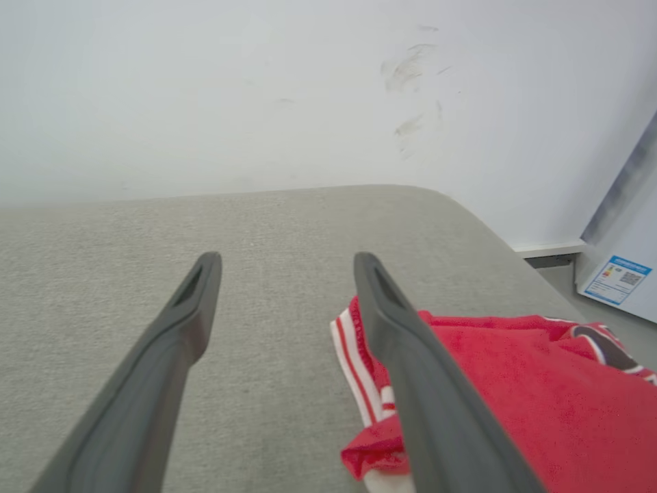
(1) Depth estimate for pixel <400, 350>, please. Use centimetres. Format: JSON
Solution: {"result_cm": 7.8}
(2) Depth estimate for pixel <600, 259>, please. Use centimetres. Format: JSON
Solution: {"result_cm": 88.7}
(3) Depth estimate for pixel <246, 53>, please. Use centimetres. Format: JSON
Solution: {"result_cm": 46.2}
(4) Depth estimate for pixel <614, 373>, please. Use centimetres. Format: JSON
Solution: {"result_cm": 19.2}
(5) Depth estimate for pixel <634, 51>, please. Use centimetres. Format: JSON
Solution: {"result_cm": 62.1}
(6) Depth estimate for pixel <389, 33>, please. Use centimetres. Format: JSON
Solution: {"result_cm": 50.0}
